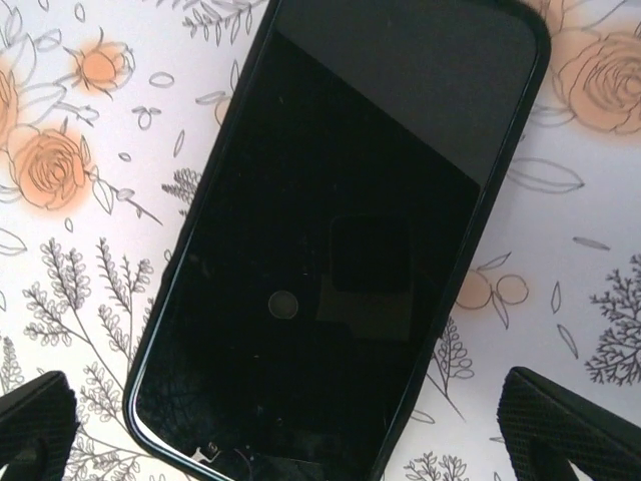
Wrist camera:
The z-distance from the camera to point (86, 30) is 5 inches.
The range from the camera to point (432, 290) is 5 inches.
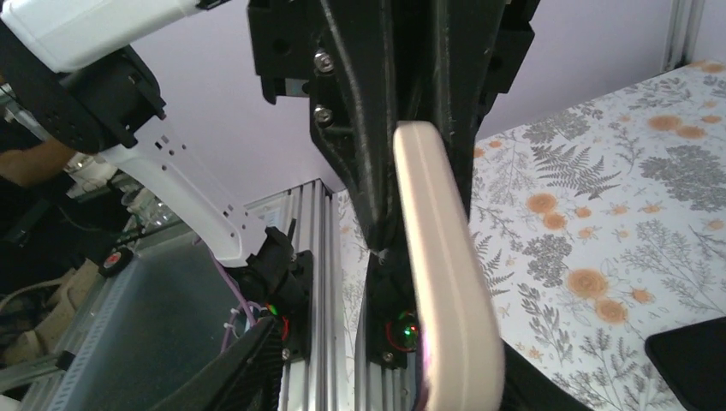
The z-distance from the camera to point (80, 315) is 31 inches.
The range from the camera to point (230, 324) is 23 inches.
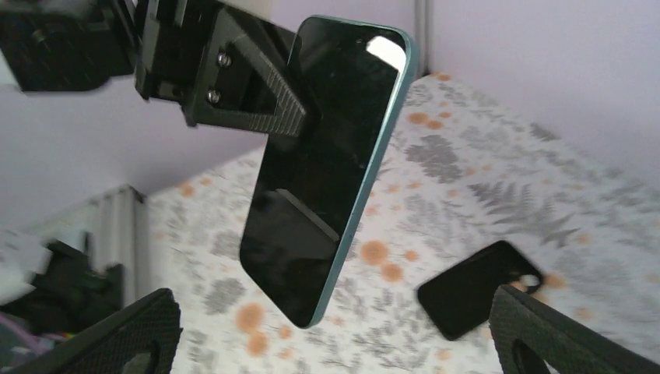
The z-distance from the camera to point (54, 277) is 15 inches.
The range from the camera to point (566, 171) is 21 inches.
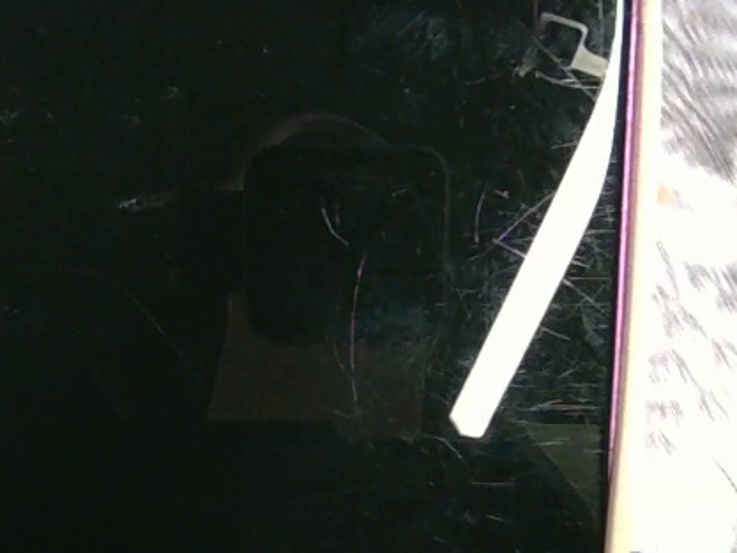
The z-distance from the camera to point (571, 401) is 3 inches.
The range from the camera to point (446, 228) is 3 inches.
